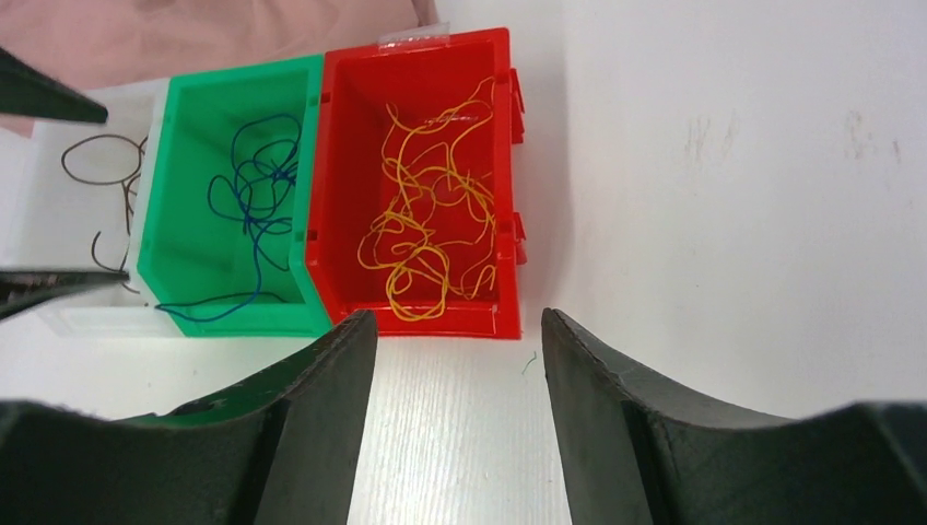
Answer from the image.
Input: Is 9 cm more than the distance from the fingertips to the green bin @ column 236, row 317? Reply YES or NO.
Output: NO
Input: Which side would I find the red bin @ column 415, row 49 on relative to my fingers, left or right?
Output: left
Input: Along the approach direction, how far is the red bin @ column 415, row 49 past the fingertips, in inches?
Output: 7.9 in
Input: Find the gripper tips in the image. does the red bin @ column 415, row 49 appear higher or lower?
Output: higher
